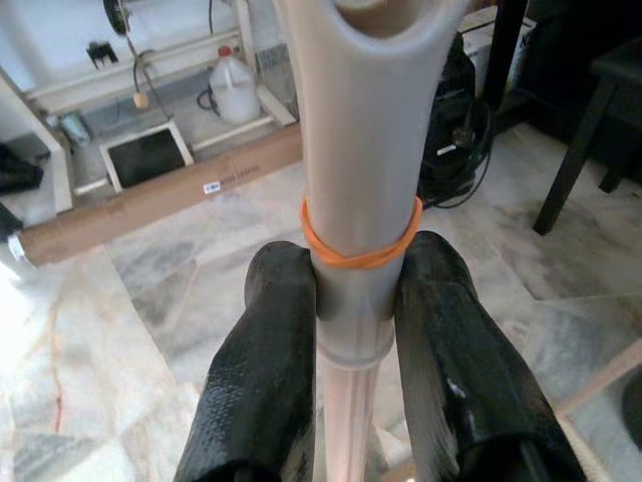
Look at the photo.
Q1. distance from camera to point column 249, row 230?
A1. Depth: 114.6 cm.

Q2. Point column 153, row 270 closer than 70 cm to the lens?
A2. No

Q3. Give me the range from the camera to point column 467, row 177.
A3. The depth is 103.8 cm.

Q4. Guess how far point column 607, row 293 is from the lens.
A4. Maybe 92.3 cm.

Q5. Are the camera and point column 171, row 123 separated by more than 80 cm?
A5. Yes

